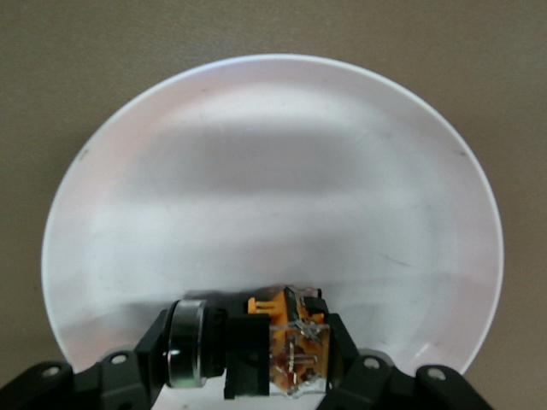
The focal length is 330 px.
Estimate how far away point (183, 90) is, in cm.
11.5
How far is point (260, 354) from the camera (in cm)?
12.7
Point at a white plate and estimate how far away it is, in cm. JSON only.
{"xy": [257, 171], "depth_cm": 13.6}
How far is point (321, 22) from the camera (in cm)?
12.4
